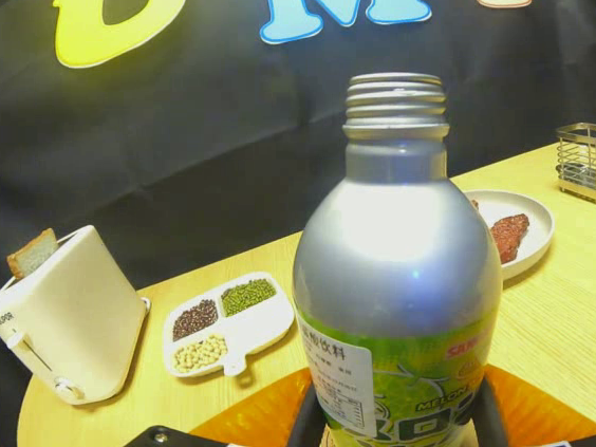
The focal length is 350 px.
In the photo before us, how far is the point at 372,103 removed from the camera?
0.273ft

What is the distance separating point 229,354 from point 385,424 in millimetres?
219

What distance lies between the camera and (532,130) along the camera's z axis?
658 millimetres

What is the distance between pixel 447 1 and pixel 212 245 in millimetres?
727

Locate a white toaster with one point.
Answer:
(68, 330)

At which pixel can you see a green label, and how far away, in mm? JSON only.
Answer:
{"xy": [426, 382], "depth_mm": 83}

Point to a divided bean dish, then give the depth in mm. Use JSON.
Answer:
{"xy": [229, 324], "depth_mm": 330}

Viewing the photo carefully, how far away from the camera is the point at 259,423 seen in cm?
9.9

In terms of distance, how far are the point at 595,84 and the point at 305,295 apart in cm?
108.1

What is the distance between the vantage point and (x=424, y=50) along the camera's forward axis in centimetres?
57.2

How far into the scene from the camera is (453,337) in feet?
0.254

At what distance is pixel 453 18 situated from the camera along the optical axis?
554mm

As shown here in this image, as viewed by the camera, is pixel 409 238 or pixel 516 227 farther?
pixel 516 227

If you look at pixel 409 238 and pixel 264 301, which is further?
pixel 264 301

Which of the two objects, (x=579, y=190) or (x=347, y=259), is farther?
(x=579, y=190)

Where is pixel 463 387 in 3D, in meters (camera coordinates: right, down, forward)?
(0.048, 0.060, 0.088)

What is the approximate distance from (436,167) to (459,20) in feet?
2.382

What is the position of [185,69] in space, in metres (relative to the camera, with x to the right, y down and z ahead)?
(-0.210, -0.290, 0.515)

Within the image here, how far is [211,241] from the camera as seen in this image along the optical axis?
0.602 m

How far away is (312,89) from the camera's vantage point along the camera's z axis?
0.565m
